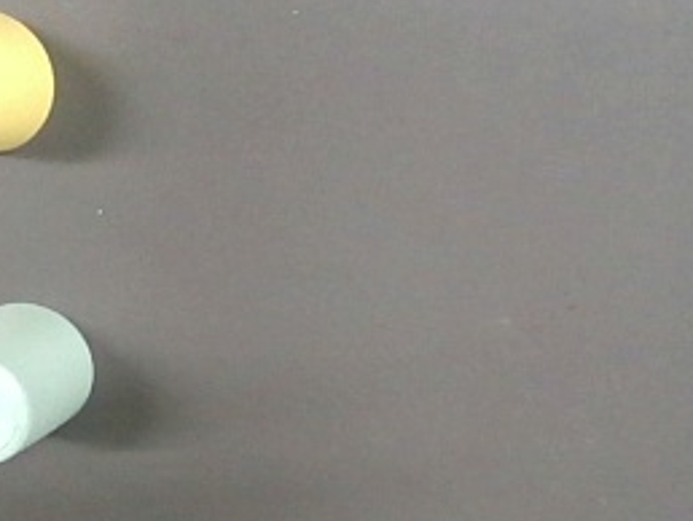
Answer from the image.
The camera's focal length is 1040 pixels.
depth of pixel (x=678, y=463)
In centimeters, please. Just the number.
59.6

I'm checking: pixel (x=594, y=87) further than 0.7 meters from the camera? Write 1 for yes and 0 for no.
0

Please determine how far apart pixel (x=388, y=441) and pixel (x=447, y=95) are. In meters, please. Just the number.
0.198

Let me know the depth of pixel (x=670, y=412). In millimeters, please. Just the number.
590

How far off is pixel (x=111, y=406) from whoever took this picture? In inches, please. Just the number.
23.3

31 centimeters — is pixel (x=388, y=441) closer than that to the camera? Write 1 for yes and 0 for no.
0

